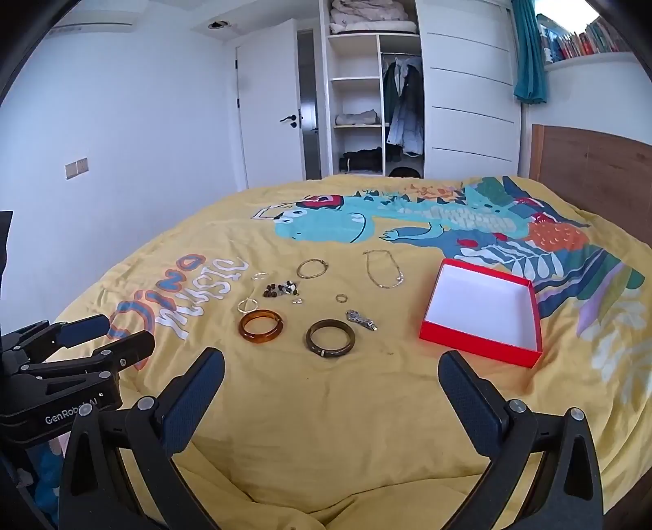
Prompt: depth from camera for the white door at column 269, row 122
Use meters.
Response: 1.876m.

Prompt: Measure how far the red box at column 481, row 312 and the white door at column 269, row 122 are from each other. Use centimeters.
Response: 222.3cm.

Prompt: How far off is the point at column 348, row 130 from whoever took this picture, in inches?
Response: 70.6in.

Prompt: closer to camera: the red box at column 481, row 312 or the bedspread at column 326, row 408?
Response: The bedspread.

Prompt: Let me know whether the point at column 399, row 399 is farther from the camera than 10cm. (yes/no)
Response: Yes.

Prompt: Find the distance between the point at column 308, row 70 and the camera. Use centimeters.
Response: 160.0cm.

